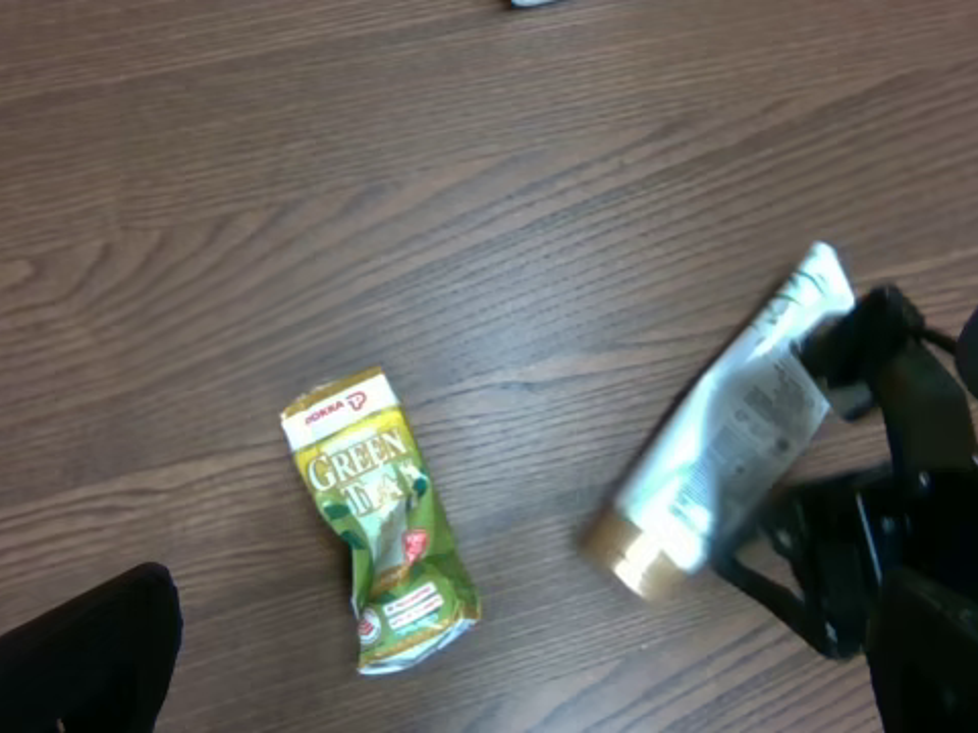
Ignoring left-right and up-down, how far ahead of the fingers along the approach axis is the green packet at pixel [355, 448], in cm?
I'd say 18.4 cm.

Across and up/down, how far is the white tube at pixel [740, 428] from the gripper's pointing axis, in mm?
Aligning the claw with the white tube at pixel [740, 428] in the gripper's frame takes 120 mm right and 110 mm down.

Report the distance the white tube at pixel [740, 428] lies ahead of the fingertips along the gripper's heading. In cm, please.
Close to 23.0 cm.

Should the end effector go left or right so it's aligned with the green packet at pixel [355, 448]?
Confirmed: left.

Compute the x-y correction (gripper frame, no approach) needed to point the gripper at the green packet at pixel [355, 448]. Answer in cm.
Move the gripper 7.2 cm left and 9.3 cm down.

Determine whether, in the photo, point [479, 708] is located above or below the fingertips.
In the photo, point [479, 708] is below the fingertips.

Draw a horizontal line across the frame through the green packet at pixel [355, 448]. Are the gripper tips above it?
No.

